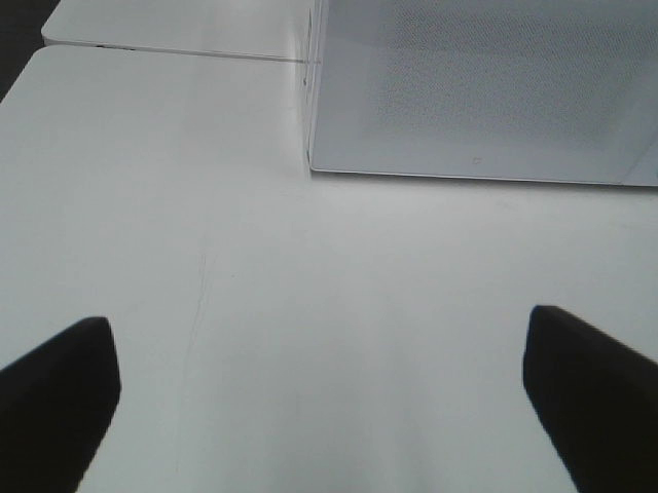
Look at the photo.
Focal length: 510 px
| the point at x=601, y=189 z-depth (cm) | 57.0 |
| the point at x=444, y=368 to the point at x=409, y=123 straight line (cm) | 22.7 |
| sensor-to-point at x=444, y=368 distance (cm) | 40.1 |
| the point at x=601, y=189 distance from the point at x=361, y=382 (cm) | 37.1 |
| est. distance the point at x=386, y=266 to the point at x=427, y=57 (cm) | 18.7 |
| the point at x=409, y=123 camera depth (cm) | 48.6 |
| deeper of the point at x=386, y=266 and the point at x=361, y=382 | point at x=386, y=266 |
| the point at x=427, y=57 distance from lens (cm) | 43.4 |
